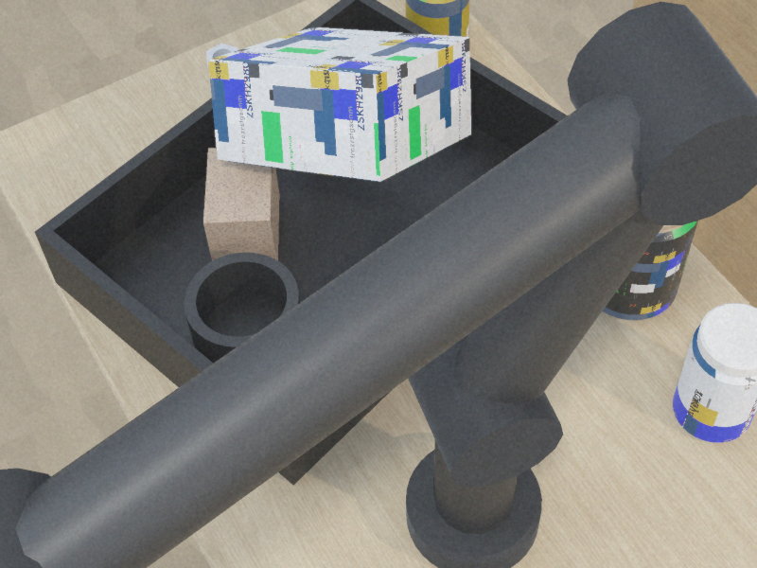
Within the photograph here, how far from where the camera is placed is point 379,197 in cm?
115.2

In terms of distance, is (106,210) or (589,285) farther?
(106,210)

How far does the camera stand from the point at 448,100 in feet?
3.47

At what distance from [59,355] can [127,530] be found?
1628mm

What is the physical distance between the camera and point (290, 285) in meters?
1.04

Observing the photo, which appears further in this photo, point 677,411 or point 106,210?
point 106,210

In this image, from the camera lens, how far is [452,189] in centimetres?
115.5

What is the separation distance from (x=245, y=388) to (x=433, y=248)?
11.1 centimetres

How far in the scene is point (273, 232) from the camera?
1.08 meters

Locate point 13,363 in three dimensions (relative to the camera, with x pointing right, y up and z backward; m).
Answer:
(-0.624, -0.135, -2.118)

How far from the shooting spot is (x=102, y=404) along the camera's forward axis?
2.07 m

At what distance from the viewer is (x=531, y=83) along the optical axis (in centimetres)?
123.5

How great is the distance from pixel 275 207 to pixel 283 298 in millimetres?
91

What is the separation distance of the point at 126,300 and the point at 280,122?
0.19 meters

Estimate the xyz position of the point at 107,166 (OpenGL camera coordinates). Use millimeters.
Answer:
(-260, 113, -1188)

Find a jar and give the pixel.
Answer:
[720, 375]

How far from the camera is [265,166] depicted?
1.04 metres
